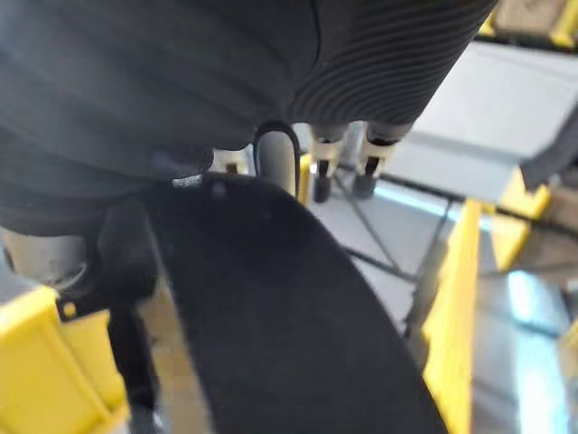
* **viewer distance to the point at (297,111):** 9 cm
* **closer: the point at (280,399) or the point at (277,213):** the point at (280,399)
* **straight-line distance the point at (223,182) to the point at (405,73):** 6 cm
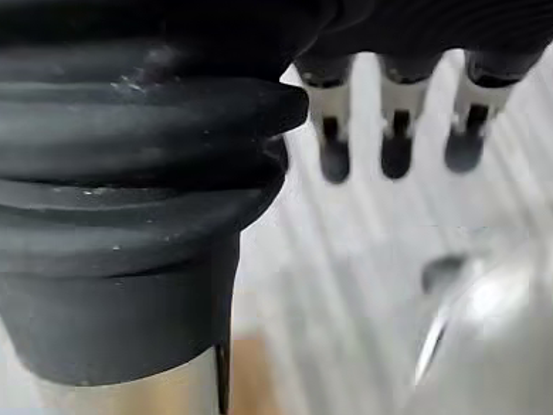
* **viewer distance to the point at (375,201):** 59 cm
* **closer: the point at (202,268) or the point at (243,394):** the point at (202,268)
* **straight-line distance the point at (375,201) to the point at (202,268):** 54 cm
